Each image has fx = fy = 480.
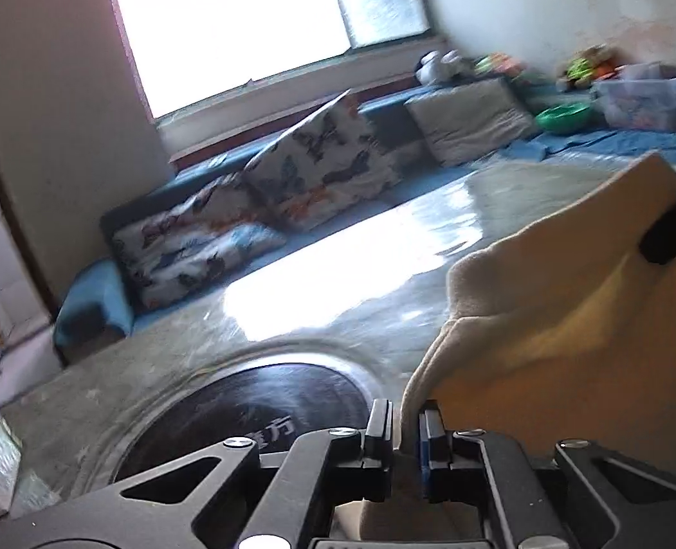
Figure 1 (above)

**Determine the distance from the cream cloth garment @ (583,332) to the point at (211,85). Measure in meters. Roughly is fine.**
Approximately 3.0 metres

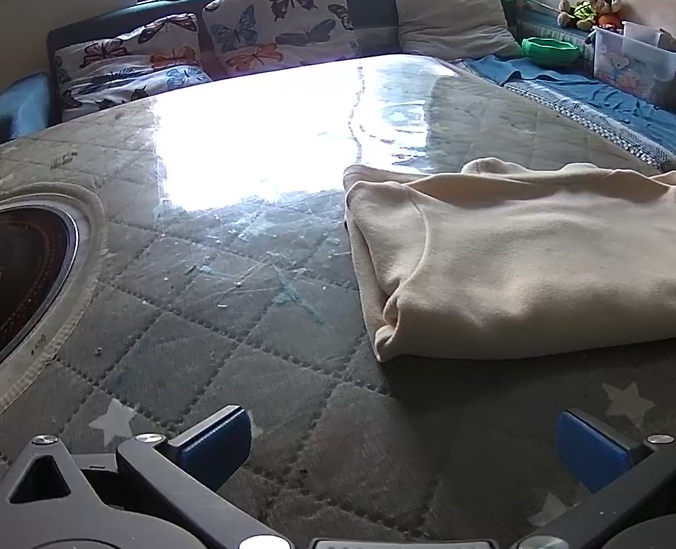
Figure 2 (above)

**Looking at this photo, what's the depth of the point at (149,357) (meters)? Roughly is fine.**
Approximately 0.2 metres

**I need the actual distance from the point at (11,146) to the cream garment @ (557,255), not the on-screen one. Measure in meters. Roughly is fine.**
Approximately 0.6 metres

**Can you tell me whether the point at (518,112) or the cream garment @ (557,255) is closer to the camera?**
The cream garment @ (557,255)

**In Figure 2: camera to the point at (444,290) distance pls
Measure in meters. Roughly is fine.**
Approximately 0.2 metres

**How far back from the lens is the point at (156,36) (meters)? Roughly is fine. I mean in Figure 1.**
Approximately 2.5 metres

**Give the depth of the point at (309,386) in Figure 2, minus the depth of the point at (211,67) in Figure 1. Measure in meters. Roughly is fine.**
-2.5 metres

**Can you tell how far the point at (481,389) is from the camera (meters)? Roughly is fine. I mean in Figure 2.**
Approximately 0.2 metres

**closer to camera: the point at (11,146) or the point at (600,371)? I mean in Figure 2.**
The point at (600,371)

